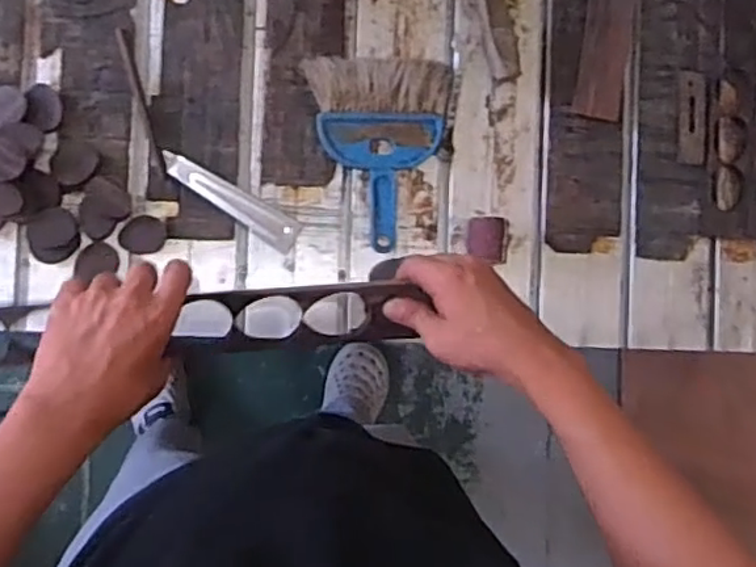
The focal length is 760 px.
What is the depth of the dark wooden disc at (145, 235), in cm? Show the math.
Edges: (117, 235), (168, 235)
Actual size across the view ≈ 4.7 cm
Size in pixels = 168 - 117 = 51 px
Distance from the camera = focal length × actual size / size in pixels = 760 × 4.7 / 51 = 70.0 cm
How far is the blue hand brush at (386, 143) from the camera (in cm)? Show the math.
Edges: (382, 58), (382, 254)
Actual size across the view ≈ 19.2 cm
Size in pixels = 254 - 58 = 196 px
Distance from the camera = focal length × actual size / size in pixels = 760 × 19.2 / 196 = 74.4 cm
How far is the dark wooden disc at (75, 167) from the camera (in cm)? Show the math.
Edges: (51, 163), (100, 163)
Actual size across the view ≈ 4.5 cm
Size in pixels = 100 - 51 = 49 px
Distance from the camera = focal length × actual size / size in pixels = 760 × 4.5 / 49 = 69.8 cm
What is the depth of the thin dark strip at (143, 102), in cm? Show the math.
Edges: (119, 28), (165, 178)
Actual size across the view ≈ 14.8 cm
Size in pixels = √((165 - 119)² + (178 - 28)²) = 157 px
Distance from the camera = focal length × actual size / size in pixels = 760 × 14.8 / 157 = 71.6 cm
